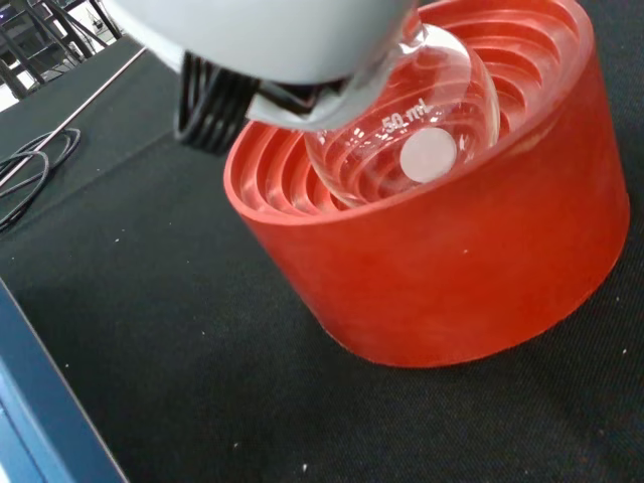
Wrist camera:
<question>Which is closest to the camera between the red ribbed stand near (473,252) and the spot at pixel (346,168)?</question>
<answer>The red ribbed stand near (473,252)</answer>
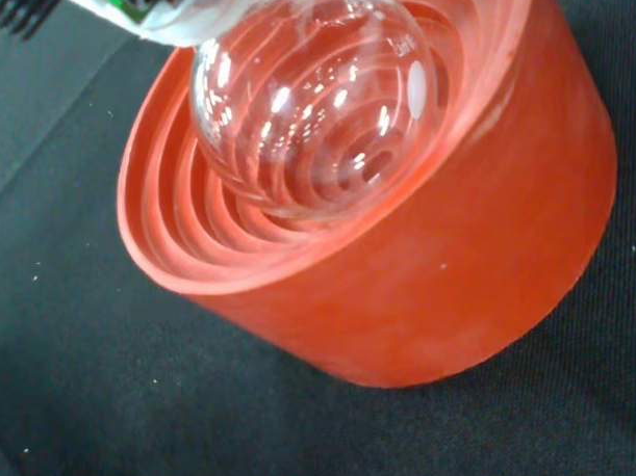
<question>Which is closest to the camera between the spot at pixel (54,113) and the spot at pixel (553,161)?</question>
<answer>The spot at pixel (553,161)</answer>
